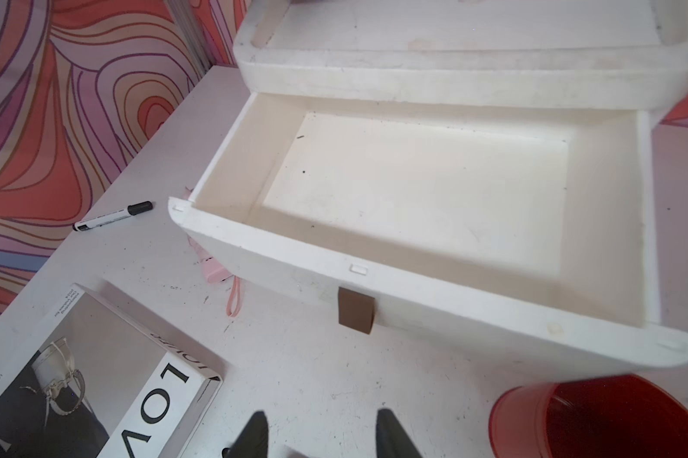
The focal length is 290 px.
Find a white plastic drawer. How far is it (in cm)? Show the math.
Pixel: (417, 292)
Opposite edges: (181, 226), (655, 248)
Apparent span = sqrt((655 - 181)^2 + (248 - 226)^2) = 475 px
True span: about 24.7 cm
Distance = focal length * true span / apparent span = 290 * 24.7 / 475 = 15.1 cm
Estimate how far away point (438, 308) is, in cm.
13.9
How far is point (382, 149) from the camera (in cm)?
25.6
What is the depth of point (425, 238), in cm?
22.1
